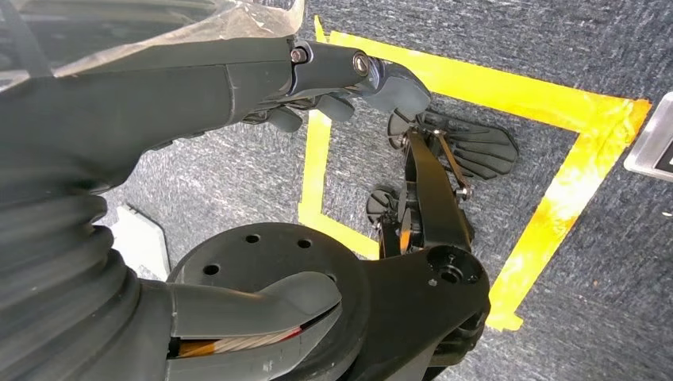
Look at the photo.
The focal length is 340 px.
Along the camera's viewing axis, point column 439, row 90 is 63cm out.
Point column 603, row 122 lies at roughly 52cm from the camera.
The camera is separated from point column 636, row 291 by 60cm.
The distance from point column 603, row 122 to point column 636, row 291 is 32cm.
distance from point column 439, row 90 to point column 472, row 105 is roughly 7cm
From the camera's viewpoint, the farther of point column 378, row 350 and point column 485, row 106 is point column 485, row 106.
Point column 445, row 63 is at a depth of 60cm.
